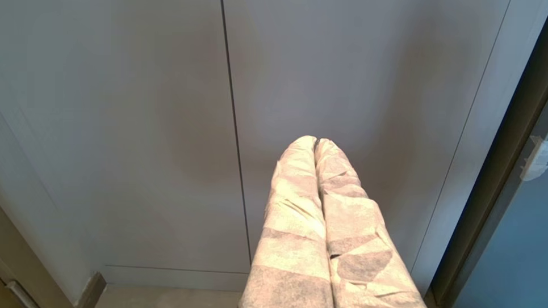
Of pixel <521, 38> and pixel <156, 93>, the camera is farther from pixel <156, 93>.
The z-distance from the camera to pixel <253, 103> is 73.8 cm.
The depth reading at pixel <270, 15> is 62.6 cm.
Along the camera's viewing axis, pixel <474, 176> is 80.9 cm out.
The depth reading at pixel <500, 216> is 77.1 cm.
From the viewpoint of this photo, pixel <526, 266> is 86.6 cm away.
